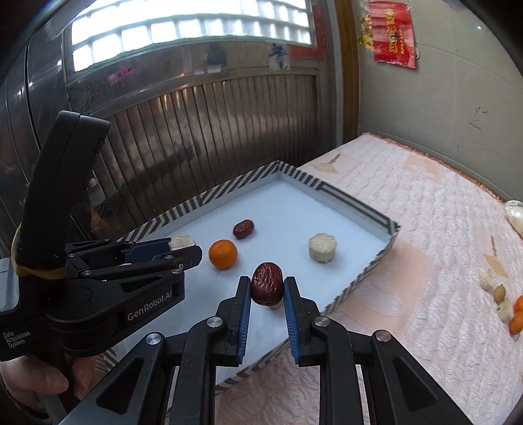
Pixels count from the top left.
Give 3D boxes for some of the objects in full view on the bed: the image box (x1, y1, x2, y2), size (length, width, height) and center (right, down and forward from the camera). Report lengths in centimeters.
1. small brown nut: [233, 220, 254, 239]; [2.3, 1.6, 1.9]; [-2.2, 2.5, 25.0] cm

